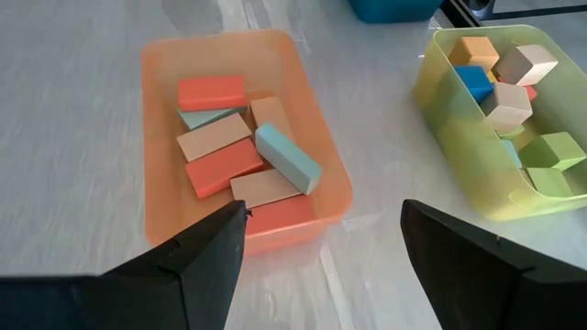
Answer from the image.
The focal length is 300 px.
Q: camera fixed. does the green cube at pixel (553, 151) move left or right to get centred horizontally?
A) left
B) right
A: A) left
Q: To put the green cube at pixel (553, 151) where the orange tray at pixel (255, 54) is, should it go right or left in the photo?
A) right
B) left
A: B) left
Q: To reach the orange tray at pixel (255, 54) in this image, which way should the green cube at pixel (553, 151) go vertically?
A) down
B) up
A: B) up
